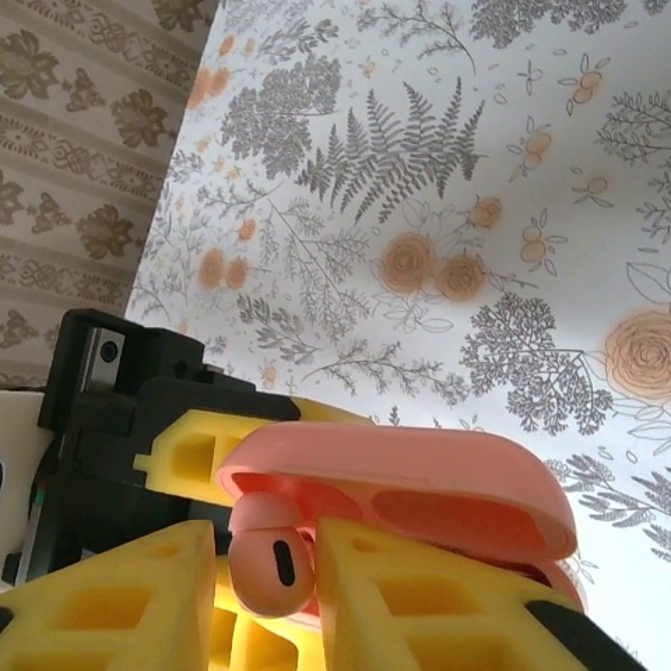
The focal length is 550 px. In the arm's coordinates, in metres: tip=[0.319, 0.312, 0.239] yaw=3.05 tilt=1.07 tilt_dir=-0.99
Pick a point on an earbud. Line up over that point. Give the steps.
Earbud: at (271, 572)
Going straight down, the gripper lands at: (265, 543)
Error right in the image ≈ 0.000 m
Error up in the image ≈ -0.005 m
Image right, in the arm's axes = (cos(yaw), sin(yaw)) = (cos(3.05), sin(3.05)) = (-0.996, 0.091)
Image up, in the arm's axes = (-sin(yaw), cos(yaw)) = (-0.091, -0.996)
Move = error right * image right + error up * image up = 0.000 * (-0.996, 0.091) + (-0.005) * (-0.091, -0.996) = (0.000, 0.005) m
New position = tip + move = (0.319, 0.312) + (0.000, 0.005) = (0.319, 0.317) m
Length of the move = sqrt(0.000^2 + 0.005^2) = 0.005 m
Lined up before the move (within 0.02 m)? 0.005 < 0.02, so yes
